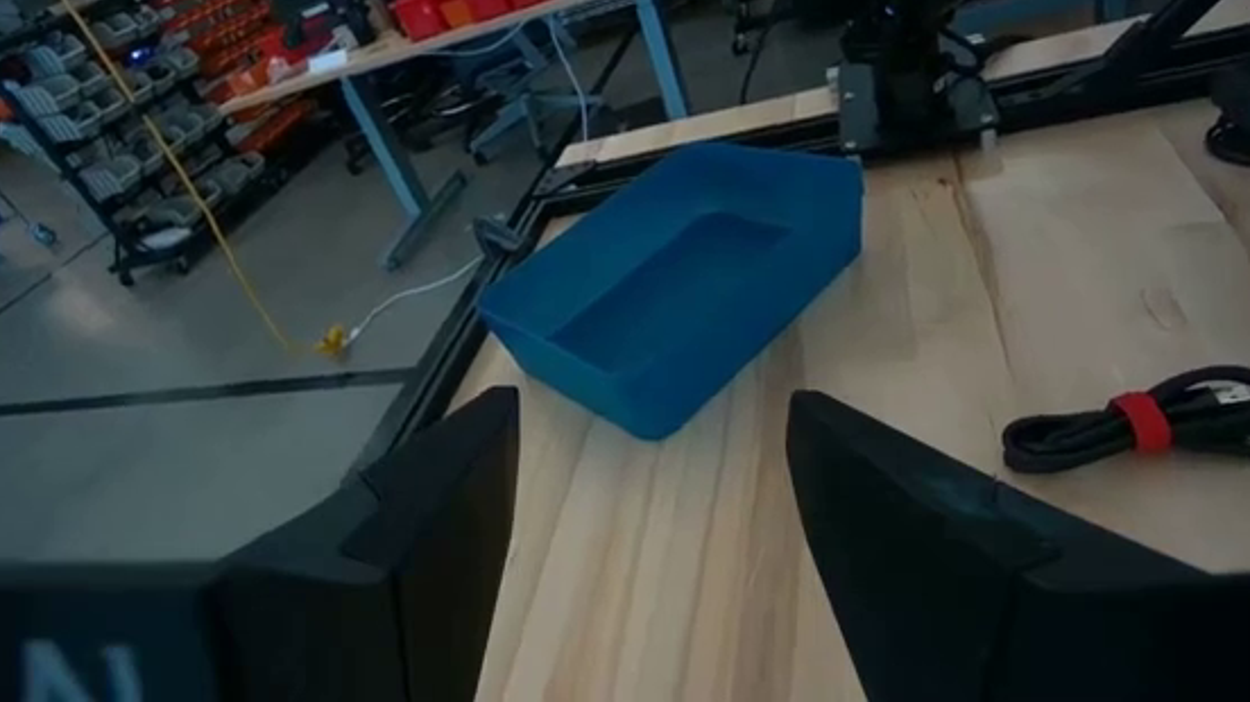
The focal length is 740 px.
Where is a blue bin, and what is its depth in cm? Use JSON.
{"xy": [644, 306], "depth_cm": 60.1}
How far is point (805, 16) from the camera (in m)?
3.785
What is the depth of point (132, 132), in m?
4.318
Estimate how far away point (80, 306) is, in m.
4.201
